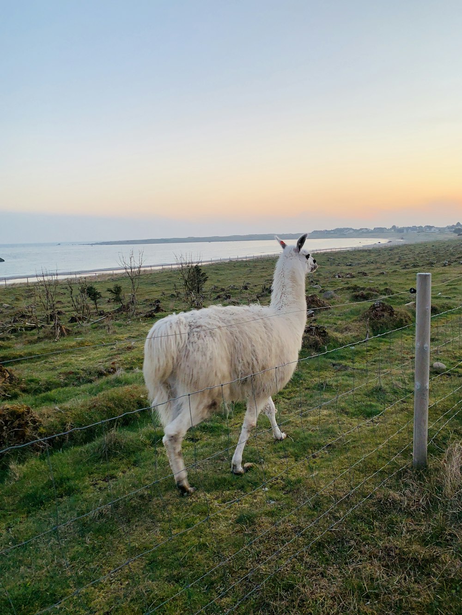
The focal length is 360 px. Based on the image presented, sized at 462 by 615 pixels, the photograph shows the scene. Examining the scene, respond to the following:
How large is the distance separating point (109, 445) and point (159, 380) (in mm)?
1792

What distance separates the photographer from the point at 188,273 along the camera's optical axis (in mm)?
19094

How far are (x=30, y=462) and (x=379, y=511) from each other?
4.42 metres

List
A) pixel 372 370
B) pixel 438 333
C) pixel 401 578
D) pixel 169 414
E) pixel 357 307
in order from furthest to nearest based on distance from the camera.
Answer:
pixel 357 307 → pixel 438 333 → pixel 372 370 → pixel 169 414 → pixel 401 578

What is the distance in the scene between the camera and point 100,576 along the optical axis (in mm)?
3092

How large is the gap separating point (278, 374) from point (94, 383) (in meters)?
4.94

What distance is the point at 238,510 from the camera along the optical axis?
151 inches

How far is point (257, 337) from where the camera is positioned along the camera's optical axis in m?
4.56

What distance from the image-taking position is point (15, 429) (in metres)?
5.18

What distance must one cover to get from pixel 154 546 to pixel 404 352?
7.46m

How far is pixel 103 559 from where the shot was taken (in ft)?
10.7

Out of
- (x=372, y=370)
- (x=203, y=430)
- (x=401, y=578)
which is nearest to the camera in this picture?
(x=401, y=578)

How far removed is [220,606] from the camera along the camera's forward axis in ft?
8.87

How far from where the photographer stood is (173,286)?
24.7 metres

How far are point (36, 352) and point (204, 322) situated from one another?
869 centimetres

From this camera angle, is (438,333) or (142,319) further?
(142,319)

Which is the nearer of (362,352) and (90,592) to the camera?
(90,592)

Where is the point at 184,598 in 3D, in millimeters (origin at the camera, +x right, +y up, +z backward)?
(-365, -2288, -2816)

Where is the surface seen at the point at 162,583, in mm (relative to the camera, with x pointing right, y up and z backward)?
(-561, -2274, -2949)

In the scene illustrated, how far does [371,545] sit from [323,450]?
5.85 feet

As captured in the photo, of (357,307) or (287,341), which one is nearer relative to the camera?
(287,341)

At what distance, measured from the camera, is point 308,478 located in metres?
4.23

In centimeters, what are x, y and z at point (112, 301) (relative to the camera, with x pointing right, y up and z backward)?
(-704, 39, -2136)
